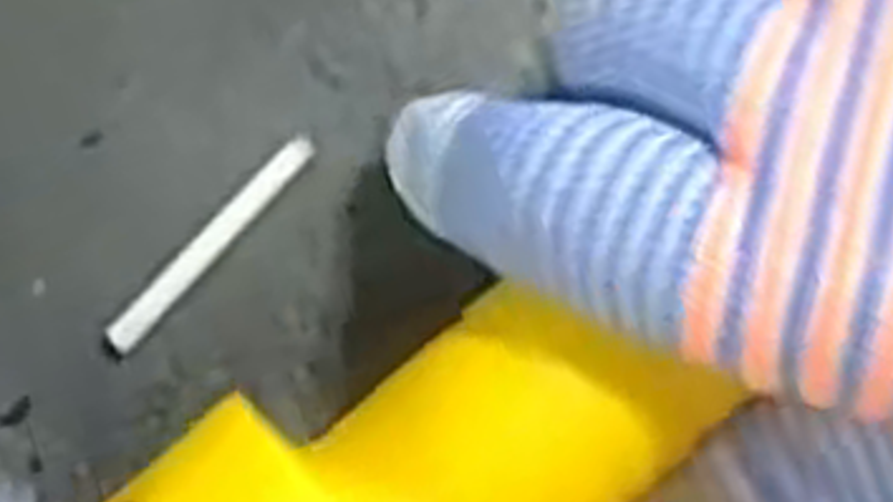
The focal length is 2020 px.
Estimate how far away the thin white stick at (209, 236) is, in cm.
29.3
